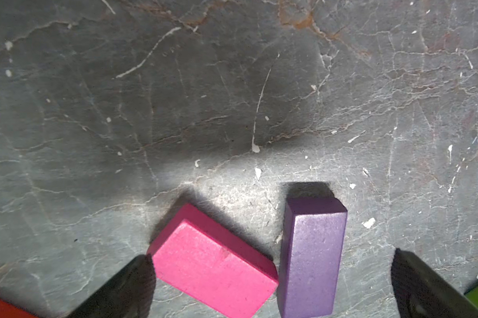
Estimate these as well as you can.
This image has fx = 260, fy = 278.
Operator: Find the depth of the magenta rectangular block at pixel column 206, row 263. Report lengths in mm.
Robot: about 119 mm
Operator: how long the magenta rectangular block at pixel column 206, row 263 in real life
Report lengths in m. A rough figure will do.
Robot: about 0.06 m
